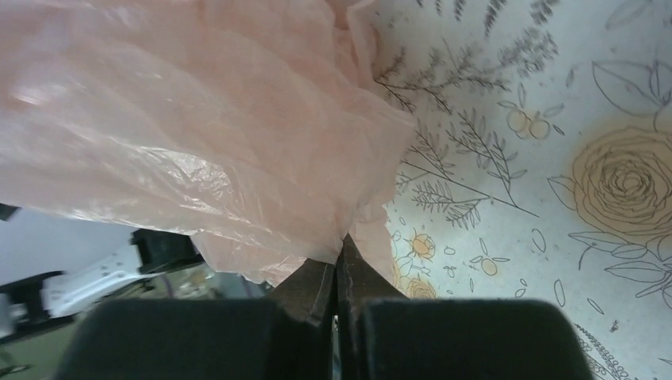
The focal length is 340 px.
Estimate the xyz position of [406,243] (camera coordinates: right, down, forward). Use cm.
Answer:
(4.5, 3.3, 23.1)

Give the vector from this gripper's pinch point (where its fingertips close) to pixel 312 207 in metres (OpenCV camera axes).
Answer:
(-0.009, -0.014, -0.027)

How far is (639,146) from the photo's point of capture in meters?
0.12

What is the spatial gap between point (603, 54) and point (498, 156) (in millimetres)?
55

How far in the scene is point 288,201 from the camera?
0.12m

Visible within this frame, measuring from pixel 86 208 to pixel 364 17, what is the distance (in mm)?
176

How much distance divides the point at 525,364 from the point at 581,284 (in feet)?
0.47

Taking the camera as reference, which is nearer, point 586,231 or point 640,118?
point 640,118

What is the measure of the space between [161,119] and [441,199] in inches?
5.73

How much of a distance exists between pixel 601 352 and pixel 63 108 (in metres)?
0.24

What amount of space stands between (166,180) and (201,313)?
11.0cm

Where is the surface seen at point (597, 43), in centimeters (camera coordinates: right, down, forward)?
(9.0, -5.2, 11.8)

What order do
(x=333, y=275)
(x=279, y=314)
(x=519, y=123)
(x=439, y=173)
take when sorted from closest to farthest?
(x=279, y=314) → (x=333, y=275) → (x=519, y=123) → (x=439, y=173)

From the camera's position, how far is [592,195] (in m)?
0.13

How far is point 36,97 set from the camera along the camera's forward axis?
0.13 metres

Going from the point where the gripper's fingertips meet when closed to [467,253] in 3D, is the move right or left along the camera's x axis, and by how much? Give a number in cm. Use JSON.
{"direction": "right", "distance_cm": 7.2}

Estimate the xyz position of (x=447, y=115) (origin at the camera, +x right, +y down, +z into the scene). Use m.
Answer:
(0.056, -0.041, 0.178)

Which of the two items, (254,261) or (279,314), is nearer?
(279,314)

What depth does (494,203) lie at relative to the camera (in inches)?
6.59

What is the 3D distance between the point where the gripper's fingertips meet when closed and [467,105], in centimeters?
9.0

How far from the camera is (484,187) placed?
6.68 inches

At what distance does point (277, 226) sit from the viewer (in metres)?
0.12

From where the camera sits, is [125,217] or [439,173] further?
[439,173]

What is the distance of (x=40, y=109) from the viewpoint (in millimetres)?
131

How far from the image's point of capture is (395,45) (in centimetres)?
19.6

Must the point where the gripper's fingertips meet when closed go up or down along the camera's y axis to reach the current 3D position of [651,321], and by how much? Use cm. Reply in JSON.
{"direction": "down", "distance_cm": 2.9}

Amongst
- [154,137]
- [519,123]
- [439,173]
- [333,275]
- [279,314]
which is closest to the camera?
[279,314]
